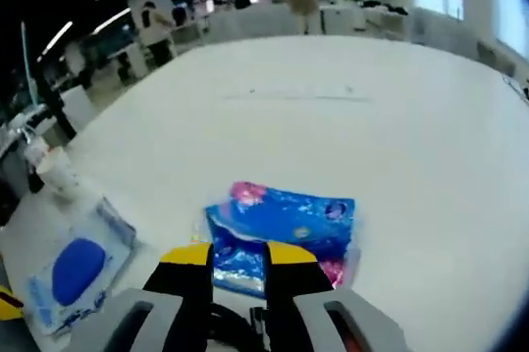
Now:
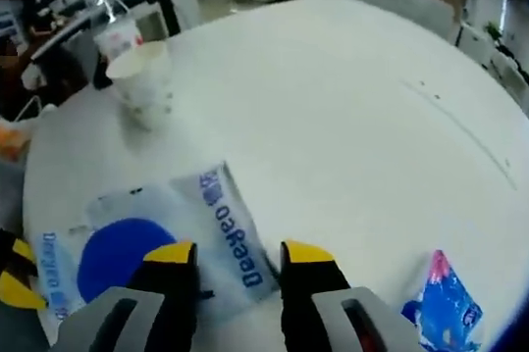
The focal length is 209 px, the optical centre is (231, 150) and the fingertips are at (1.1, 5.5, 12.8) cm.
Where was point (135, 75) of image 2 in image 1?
[51, 169]
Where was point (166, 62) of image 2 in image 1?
[64, 156]
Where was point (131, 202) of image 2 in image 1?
[70, 233]
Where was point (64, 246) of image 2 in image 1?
[41, 279]
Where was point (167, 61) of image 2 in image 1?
[65, 156]
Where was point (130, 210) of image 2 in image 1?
[70, 237]
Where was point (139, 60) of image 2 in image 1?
[51, 160]
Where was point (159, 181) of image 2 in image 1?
[82, 220]
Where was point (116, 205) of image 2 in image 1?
[63, 239]
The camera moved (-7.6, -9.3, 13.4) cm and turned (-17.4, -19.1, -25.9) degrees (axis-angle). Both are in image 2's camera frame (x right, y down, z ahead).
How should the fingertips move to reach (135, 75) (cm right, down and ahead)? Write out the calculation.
Match in image 1: (51, 169)
Lens distortion: too large to triangulate
Estimated depth ≈ 15.7 cm
Right of the camera ≈ -8.2 cm
Down from the camera ≈ -6.4 cm
Offset = (right, down, depth) - fingertips = (-8.2, -6.4, 15.7) - (1.1, 5.5, 12.8) = (-9.3, -11.9, 2.9) cm
Between the fingers? no
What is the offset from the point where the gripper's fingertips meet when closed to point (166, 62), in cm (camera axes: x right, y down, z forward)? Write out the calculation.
Match in image 1: (64, 156)
Lens distortion: too large to triangulate
Estimated depth ≈ 17.5 cm
Right of the camera ≈ -6.0 cm
Down from the camera ≈ -8.2 cm
Offset = (right, down, depth) - fingertips = (-6.0, -8.2, 17.5) - (1.1, 5.5, 12.8) = (-7.1, -13.7, 4.7) cm
Between the fingers? no
